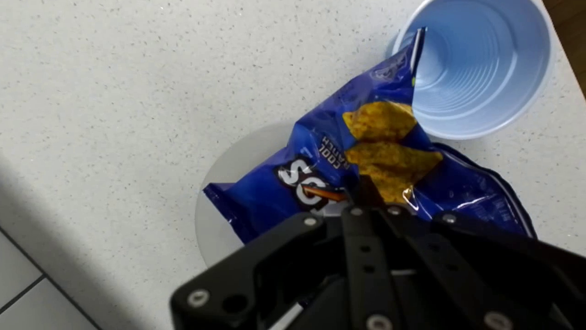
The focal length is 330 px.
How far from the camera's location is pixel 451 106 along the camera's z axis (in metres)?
0.254

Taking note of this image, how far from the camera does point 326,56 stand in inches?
12.45

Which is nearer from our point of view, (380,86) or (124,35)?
(380,86)

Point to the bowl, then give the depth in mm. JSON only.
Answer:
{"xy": [235, 166], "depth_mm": 262}

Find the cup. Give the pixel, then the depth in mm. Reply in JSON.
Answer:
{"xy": [485, 68], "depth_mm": 248}

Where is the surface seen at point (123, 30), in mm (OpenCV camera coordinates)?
(-169, -128, 327)

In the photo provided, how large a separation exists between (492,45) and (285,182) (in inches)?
7.29

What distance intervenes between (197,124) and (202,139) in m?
0.016

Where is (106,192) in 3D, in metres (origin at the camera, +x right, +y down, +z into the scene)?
(-0.222, 0.037, 0.391)

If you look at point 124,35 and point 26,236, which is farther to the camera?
point 26,236

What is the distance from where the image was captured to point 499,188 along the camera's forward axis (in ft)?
0.497

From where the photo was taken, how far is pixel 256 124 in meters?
0.346

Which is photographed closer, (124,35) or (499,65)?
(499,65)

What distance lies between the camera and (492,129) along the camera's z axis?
21.3 cm

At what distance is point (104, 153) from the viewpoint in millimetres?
374

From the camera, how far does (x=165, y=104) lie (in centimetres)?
34.8

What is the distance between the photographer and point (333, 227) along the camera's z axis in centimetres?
12.1

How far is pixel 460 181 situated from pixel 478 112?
10.1 centimetres

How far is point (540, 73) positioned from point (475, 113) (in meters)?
0.044
